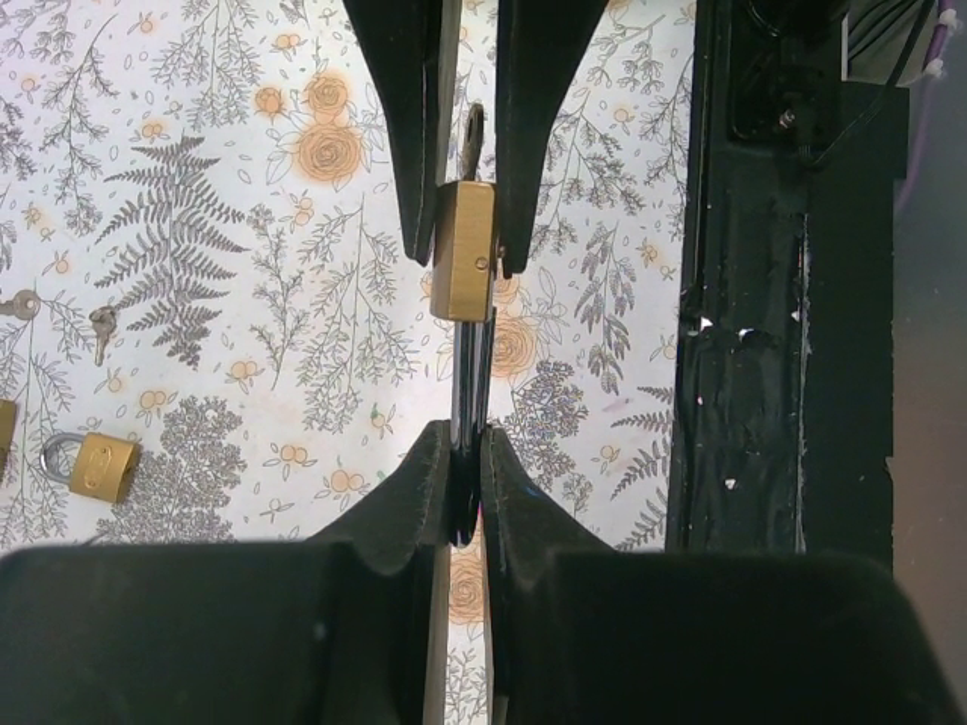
Q: Would you mind estimating how wide the brass padlock at column 101, row 472 is? Don't use digits.
A: four centimetres
Q: Give me the range from the camera to the brass padlock at column 101, row 472. Don't use digits.
A: thirty-five centimetres
Q: Calculate the distance from the brass padlock at column 101, row 472 to the tiny silver metal key at column 106, row 316. Don't use digits.
A: ten centimetres
